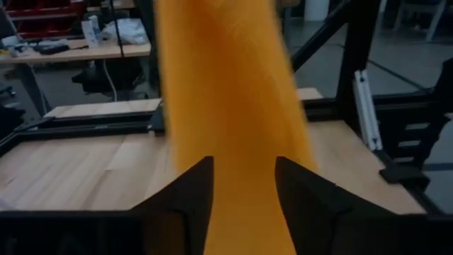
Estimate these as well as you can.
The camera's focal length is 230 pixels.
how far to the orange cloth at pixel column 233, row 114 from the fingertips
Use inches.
around 1.7 inches
